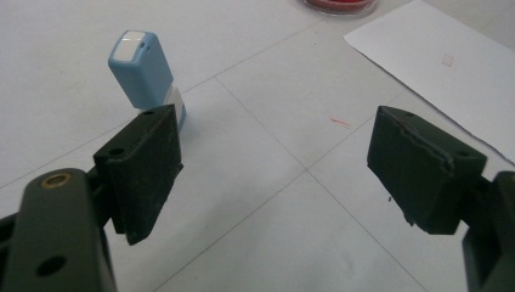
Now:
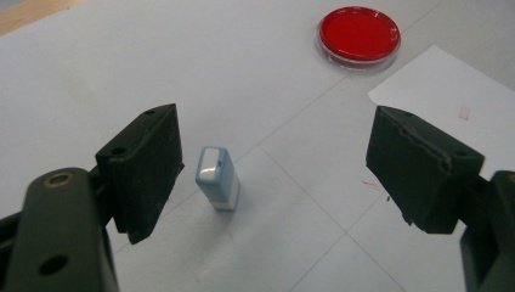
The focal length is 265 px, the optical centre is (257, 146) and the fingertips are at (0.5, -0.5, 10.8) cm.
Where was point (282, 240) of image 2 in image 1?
[228, 175]
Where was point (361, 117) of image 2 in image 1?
[334, 58]
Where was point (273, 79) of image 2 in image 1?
[241, 17]
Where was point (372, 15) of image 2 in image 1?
out of view
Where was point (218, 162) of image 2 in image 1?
[138, 44]
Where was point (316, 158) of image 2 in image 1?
[279, 93]
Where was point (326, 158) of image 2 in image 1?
[291, 94]
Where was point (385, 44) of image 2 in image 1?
out of view
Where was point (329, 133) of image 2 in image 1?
[298, 70]
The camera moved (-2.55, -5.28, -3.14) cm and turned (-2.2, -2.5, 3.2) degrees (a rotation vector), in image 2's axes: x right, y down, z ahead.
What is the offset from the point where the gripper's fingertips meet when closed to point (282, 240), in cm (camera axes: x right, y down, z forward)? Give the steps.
In image 1: (228, 175)
Lens distortion: small
Corrected for the turn = (228, 175) rotated by (2.2, 2.5, -3.2) degrees = (241, 166)
Parallax in y = 166 - 240 = -74 px
Pixels from centre = 166 - 146 = 20 px
Depth = (focal length * move down - pixels from centre * move ahead) / parallax = (265 * (-5.28) - 20 * (-3.14)) / (-74) = (-1399.2 - (-62.8)) / (-74) = -1336.4 / (-74) = 18.1 cm
Right of the camera = (x - centre x) * depth / focal length = (282 - 257) * 18.1 / 265 = 1.7 cm
Down from the camera = (y - centre y) * depth / focal length = (240 - 146) * 18.1 / 265 = 6.4 cm
From the fingertips = (right, down, depth) - fingertips = (1.7, 6.4, 18.1) - (0.5, -0.5, 10.8) = (1.2, 6.9, 7.3) cm
Between the fingers? no
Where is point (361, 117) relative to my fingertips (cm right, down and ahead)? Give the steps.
In image 1: (334, 58)
Lens distortion: small
Corrected for the turn = (334, 58) rotated by (2.2, 2.5, -3.2) degrees = (342, 41)
Parallax in y = 41 - 117 = -76 px
Pixels from centre = 41 - 146 = -105 px
Depth = (focal length * move down - pixels from centre * move ahead) / parallax = (265 * (-5.28) - (-105) * (-3.14)) / (-76) = (-1399.2 - 329.7) / (-76) = -1728.9 / (-76) = 22.7 cm
Right of the camera = (x - centre x) * depth / focal length = (361 - 257) * 22.7 / 265 = 8.9 cm
Down from the camera = (y - centre y) * depth / focal length = (117 - 146) * 22.7 / 265 = -2.5 cm
From the fingertips = (right, down, depth) - fingertips = (8.9, -2.5, 22.7) - (0.5, -0.5, 10.8) = (8.4, -2.0, 11.9) cm
Between the fingers? no
